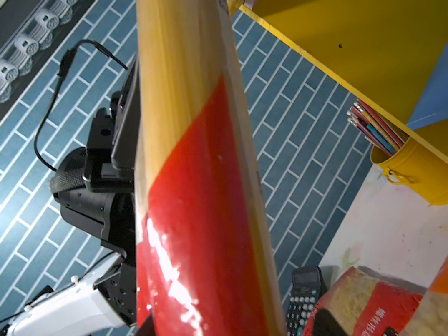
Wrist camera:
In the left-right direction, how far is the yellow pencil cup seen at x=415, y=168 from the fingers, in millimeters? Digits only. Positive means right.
273
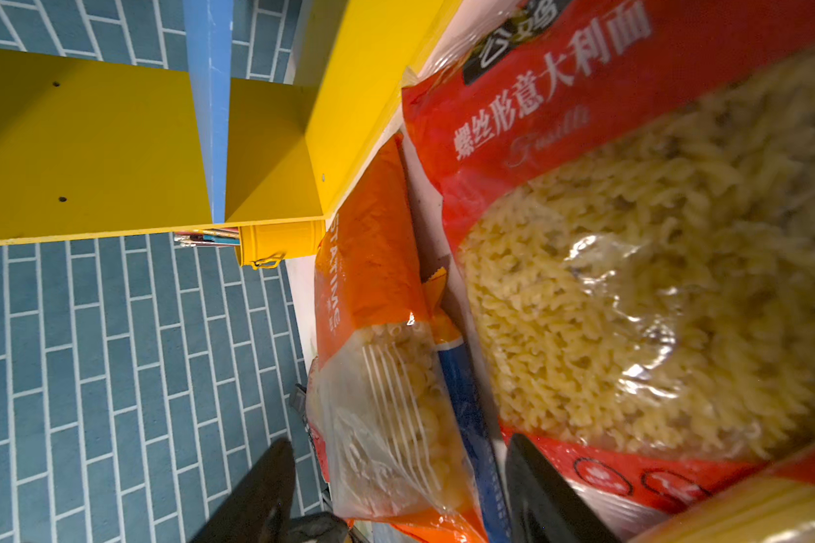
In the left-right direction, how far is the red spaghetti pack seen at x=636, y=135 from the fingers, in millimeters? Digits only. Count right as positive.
78
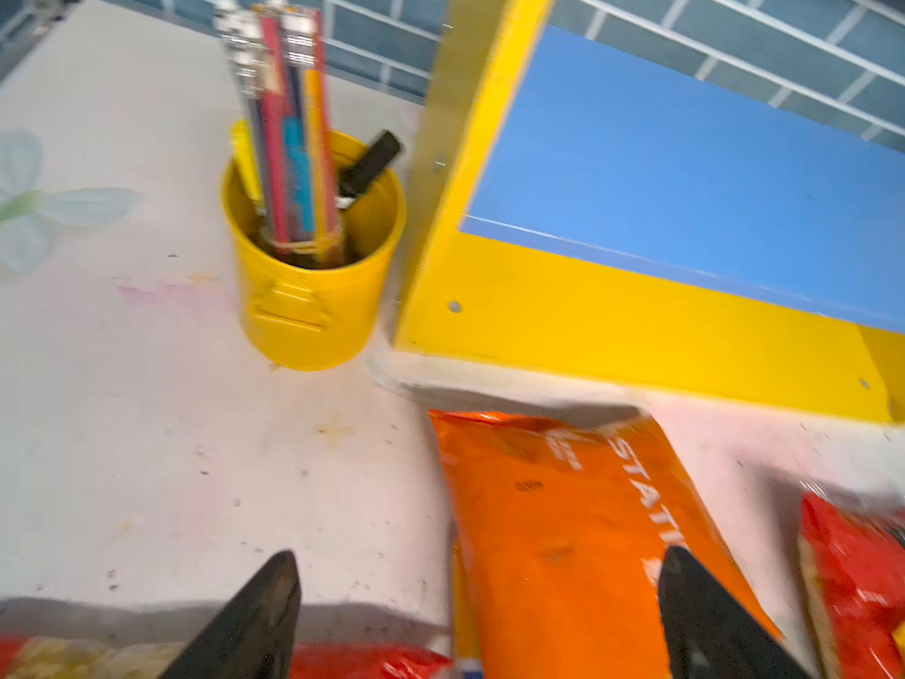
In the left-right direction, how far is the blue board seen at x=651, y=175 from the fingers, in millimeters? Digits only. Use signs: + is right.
118
